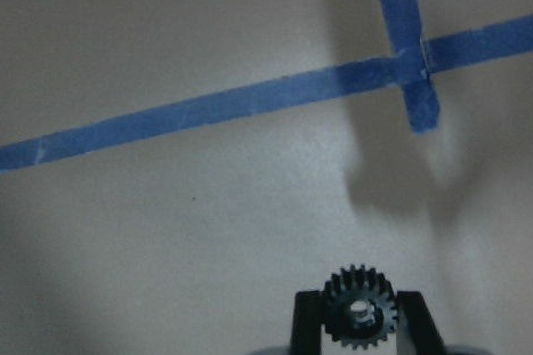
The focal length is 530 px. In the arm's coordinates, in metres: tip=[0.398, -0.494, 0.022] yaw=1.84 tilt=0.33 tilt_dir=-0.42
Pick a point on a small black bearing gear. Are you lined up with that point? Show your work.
Small black bearing gear: pixel (358, 301)
Spot straight below the gripper: (358, 324)
Gap right in the image ~ 0.001 m
Gap up in the image ~ 0.013 m
Image right, in the arm's axes = (cos(yaw), sin(yaw)) = (cos(1.84), sin(1.84)) = (-0.266, 0.964)
Image up, in the arm's axes = (-sin(yaw), cos(yaw)) = (-0.964, -0.266)
Move = gap right * image right + gap up * image up = 0.001 * (-0.266, 0.964) + 0.013 * (-0.964, -0.266) = (-0.013, -0.002) m
Goal = tip + move = (0.398, -0.494) + (-0.013, -0.002) = (0.385, -0.496) m
Length of the move = sqrt((-0.013)**2 + (-0.002)**2) = 0.013 m
Lined up (within 0.02 m)? 0.013 < 0.02, so yes
